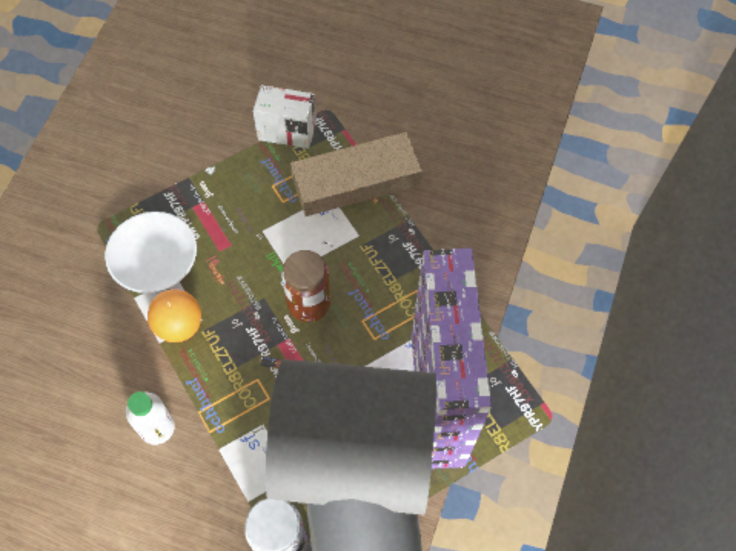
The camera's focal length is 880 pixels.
### Report the depth value at the box at (355, 174). [feet] Digits only.
4.5

### Using depth, how far is the box at (355, 174) from the bowl at (151, 252)? [feet] Digits only.
1.1

### What depth does the camera see the point at (300, 536) at? [feet] Digits only.
3.4

### If I'm looking through this camera, how far away is the point at (243, 250)? [feet] Digits only.
4.4

### distance camera the point at (328, 200)
[feet] Digits only.
4.4

